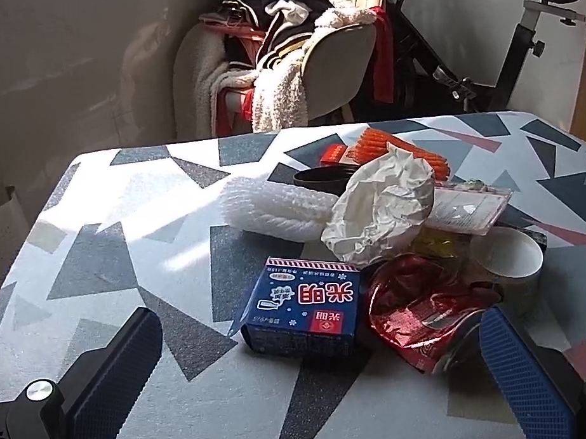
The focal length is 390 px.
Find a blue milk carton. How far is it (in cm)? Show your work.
Pixel: (301, 306)
Endpoints: (245, 303), (360, 314)
Size in pixels = √((360 - 245)² + (314 - 303)²) = 116 px
True size ≈ 8.9 cm
Depth = focal length · true size / size in pixels = 390 · 8.9 / 116 = 29.9 cm
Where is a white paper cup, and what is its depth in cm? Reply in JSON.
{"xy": [507, 259], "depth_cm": 30.6}
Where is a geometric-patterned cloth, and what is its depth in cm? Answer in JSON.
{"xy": [130, 256], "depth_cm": 40.2}
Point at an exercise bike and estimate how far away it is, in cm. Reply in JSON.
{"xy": [517, 59], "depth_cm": 106.6}
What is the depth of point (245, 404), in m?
0.259
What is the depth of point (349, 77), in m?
1.109
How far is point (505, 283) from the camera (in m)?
0.290
